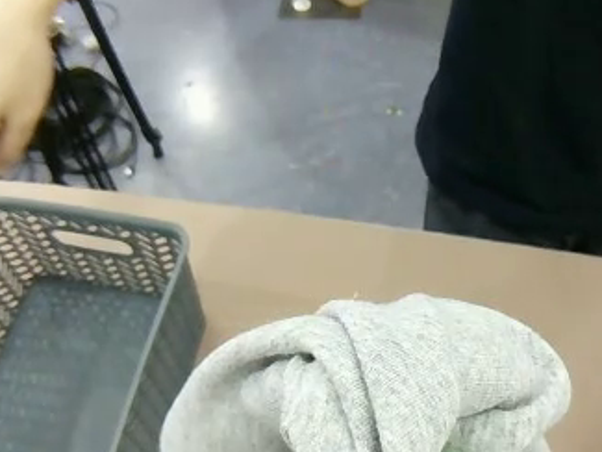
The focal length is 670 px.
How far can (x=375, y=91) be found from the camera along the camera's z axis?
80.31 inches

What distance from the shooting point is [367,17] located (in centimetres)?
225.7

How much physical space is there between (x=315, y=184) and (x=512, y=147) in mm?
1194

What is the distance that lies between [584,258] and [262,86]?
1587mm

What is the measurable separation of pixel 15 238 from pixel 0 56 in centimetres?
29.2

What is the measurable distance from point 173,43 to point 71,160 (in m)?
0.57

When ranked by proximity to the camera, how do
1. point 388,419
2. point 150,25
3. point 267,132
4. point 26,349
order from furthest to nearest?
point 150,25
point 267,132
point 26,349
point 388,419

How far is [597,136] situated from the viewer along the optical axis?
2.004 ft

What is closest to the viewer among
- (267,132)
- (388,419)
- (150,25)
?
(388,419)

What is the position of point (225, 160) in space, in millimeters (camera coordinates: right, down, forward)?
(-221, -190, 1933)

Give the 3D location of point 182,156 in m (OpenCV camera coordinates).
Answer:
(-0.350, -0.205, 1.955)

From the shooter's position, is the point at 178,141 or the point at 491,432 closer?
the point at 491,432

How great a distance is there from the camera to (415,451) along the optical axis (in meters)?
0.11

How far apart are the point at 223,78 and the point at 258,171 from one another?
415mm

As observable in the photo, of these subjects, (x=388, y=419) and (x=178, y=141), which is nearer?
(x=388, y=419)

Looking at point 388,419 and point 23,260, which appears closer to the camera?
point 388,419

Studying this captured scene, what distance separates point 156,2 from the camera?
2.40 metres

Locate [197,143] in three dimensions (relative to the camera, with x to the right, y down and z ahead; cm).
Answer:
(-31.0, -24.5, 198.0)

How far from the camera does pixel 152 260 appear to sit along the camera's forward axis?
0.59 metres

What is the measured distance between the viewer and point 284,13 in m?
2.30

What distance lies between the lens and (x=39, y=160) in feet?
6.57

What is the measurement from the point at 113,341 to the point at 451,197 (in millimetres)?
432

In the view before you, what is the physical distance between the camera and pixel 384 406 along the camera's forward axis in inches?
4.49
